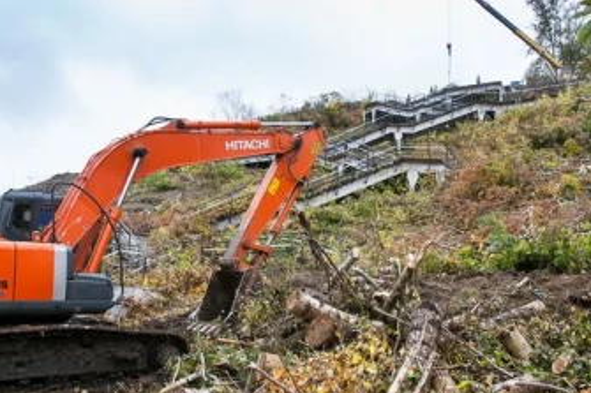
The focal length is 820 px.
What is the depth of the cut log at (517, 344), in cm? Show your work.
Edge pixels: (503, 329), (529, 360)
True span ≈ 34.2 cm
Span in the image = √((529 - 503)² + (360 - 329)²) = 40 px
Distance = focal length × true span / span in the image = 820 × 34.2 / 40 = 701.1 cm
